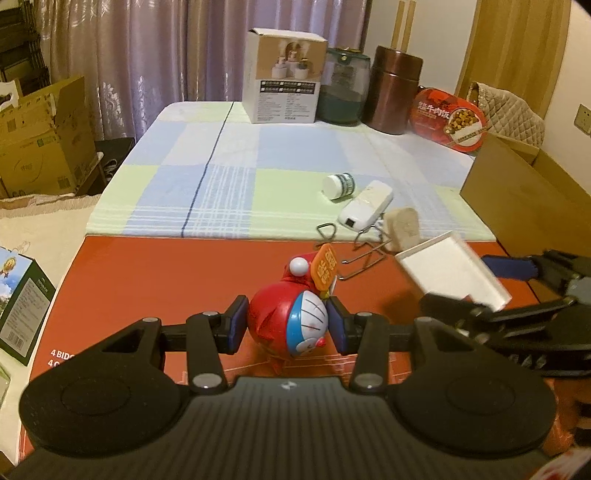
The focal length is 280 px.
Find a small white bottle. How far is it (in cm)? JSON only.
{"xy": [337, 186], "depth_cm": 34.1}
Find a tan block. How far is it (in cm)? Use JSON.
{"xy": [400, 229], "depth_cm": 28.5}
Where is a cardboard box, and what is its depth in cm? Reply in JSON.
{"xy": [517, 206], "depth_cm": 29.6}
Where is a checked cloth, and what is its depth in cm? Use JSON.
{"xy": [221, 185], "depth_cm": 35.6}
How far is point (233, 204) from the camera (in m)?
0.331
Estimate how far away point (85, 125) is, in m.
0.826
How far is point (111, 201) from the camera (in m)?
0.309
